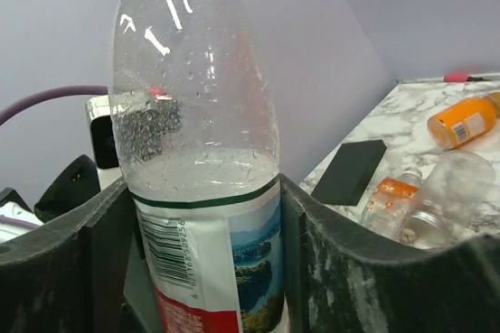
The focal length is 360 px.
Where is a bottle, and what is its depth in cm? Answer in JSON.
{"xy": [473, 116], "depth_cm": 56.9}
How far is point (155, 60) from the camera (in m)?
0.105
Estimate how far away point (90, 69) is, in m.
0.678
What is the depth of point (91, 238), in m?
0.098
